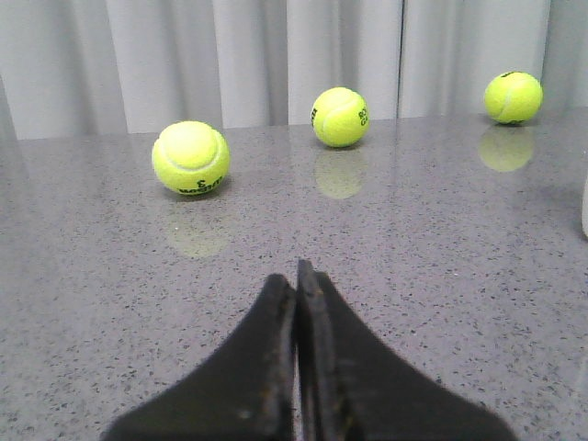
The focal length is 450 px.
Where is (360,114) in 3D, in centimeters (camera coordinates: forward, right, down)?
(51.8, 7.6, -9.9)

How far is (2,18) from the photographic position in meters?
0.58

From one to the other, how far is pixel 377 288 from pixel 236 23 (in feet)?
1.52

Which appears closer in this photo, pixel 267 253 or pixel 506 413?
pixel 506 413

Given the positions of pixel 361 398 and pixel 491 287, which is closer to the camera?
pixel 361 398

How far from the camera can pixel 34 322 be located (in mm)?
267

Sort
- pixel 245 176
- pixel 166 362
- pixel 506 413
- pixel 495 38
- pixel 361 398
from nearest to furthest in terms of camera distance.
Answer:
pixel 361 398
pixel 506 413
pixel 166 362
pixel 245 176
pixel 495 38

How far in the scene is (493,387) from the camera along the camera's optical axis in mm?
202

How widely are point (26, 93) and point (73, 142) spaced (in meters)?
0.09

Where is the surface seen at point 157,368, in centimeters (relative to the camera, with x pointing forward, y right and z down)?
(22.5, -6.8, 8.4)

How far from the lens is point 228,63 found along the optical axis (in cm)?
62.9

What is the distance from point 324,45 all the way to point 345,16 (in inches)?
1.85

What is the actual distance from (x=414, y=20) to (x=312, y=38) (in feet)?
0.45

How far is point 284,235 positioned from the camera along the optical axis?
347 millimetres

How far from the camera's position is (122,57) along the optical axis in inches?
24.44

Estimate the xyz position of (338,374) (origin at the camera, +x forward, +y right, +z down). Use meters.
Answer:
(0.069, 0.007, 0.027)

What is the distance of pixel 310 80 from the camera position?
2.110ft

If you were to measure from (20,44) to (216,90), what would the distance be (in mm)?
259

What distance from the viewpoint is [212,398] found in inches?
2.43

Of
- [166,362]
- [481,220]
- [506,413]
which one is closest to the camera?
[506,413]

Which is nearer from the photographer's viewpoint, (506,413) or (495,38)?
(506,413)

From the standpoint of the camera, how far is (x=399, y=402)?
61 mm

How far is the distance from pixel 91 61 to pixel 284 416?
674 millimetres
